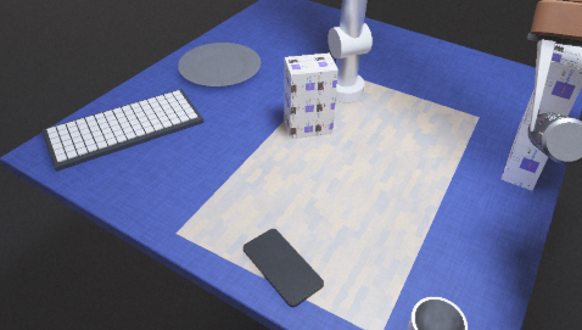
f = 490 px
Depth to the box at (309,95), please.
About 962 mm.
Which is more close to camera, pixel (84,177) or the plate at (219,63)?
Pixel (84,177).
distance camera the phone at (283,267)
About 794 mm.
